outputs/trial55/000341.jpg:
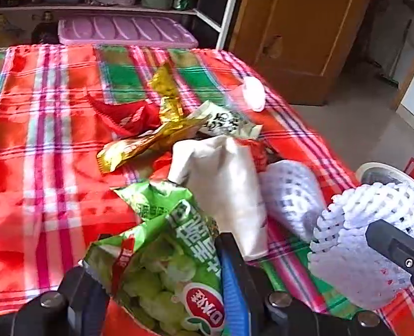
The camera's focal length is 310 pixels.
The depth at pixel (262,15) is 122 centimetres.
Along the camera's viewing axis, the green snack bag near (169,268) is 10 centimetres out.
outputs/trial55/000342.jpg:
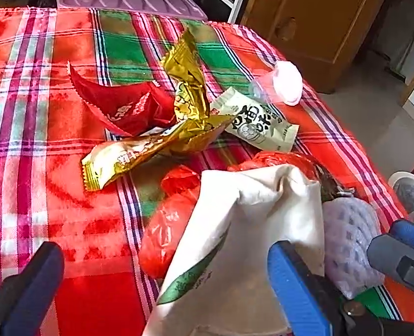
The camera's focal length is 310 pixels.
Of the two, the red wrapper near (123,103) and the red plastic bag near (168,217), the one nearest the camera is the red plastic bag.
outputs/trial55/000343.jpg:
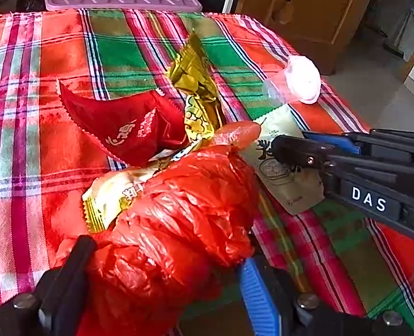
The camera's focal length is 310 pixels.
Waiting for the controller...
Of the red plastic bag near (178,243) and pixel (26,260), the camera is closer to the red plastic bag near (178,243).
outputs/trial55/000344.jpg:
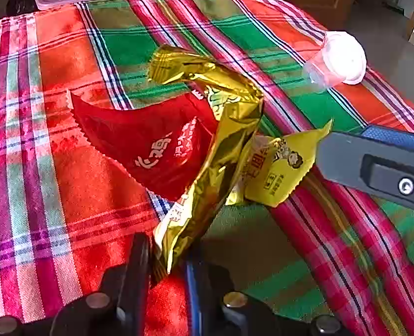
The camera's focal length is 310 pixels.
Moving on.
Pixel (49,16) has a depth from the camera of 22 centimetres.
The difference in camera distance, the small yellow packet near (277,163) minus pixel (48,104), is -4 centimetres.
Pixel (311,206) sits 15 centimetres from the camera.
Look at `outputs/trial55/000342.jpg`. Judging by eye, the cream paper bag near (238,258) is 12 centimetres from the camera.
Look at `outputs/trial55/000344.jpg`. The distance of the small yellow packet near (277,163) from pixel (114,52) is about 15 centimetres.
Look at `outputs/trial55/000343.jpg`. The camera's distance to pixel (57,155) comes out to 16 centimetres.
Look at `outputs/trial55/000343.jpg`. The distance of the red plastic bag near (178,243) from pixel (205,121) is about 7 centimetres.
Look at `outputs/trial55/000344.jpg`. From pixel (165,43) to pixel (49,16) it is 11 centimetres.
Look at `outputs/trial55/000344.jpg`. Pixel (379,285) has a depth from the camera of 13 centimetres.
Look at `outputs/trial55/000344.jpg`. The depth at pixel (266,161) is 12 centimetres.
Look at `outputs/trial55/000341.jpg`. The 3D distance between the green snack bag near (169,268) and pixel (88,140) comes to 20 centimetres.
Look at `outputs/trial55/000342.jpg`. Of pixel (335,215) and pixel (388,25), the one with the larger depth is pixel (388,25).
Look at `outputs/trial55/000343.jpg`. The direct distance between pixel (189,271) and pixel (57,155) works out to 11 centimetres.
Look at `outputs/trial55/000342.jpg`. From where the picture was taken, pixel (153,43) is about 31 centimetres away.
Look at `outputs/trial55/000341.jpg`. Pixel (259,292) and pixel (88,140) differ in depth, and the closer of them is pixel (259,292).
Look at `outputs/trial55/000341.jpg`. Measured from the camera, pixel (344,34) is 145 centimetres away.
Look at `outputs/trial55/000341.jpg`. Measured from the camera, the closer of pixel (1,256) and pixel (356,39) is pixel (1,256).
